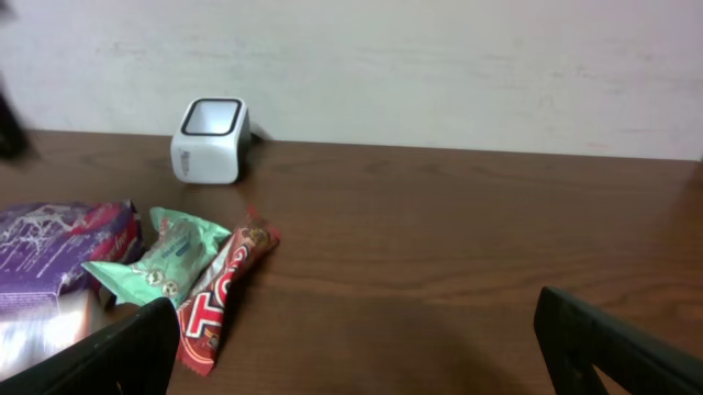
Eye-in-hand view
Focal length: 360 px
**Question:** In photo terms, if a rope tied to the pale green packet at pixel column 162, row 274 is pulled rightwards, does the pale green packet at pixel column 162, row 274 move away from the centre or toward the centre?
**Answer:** toward the centre

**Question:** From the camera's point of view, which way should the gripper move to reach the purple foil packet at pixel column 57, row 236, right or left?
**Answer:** left

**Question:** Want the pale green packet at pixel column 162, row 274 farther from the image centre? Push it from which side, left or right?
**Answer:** right

